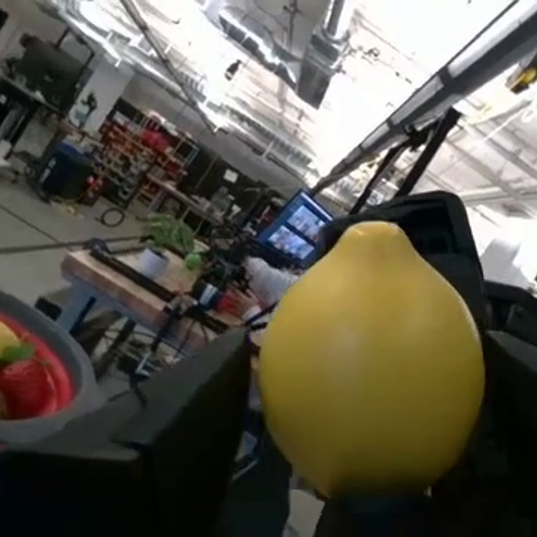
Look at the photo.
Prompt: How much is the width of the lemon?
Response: 4.5 cm

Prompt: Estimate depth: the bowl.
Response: 39.2 cm

